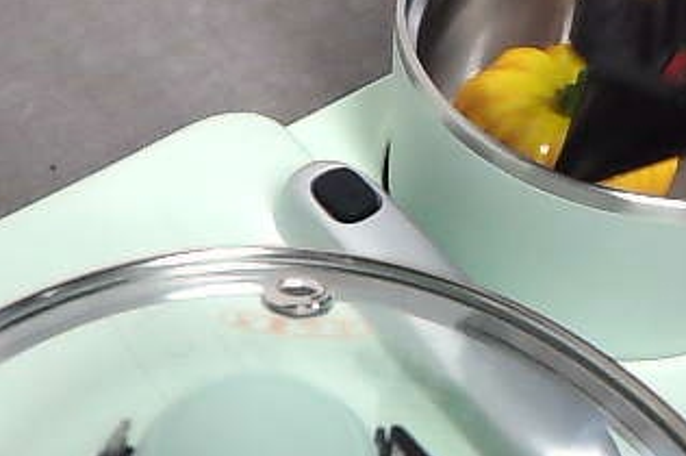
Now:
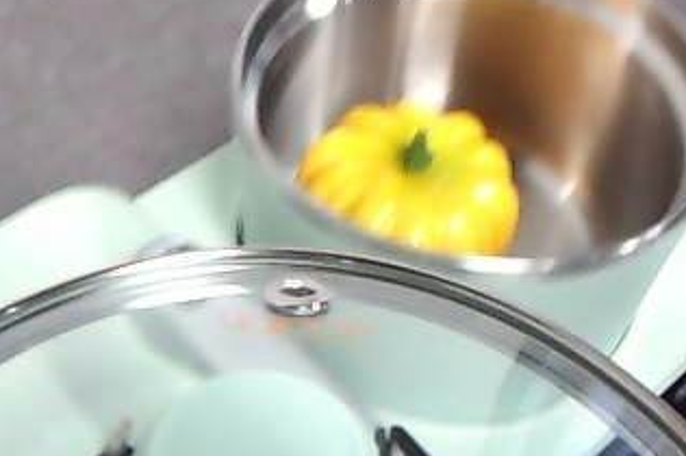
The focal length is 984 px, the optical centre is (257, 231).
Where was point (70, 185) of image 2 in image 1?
[216, 115]
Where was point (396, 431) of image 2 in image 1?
on the gripper
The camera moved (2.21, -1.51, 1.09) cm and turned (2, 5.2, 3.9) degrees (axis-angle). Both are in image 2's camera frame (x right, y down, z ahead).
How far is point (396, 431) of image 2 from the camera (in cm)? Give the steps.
Match in image 1: it moves with the camera, so can't triangulate
Depth by eye ~ 11.7 cm
